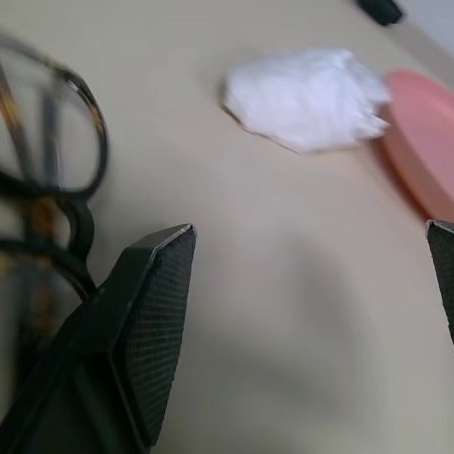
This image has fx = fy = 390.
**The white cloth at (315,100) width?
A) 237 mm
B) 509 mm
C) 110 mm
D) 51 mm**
D

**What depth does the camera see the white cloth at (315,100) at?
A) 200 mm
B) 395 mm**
A

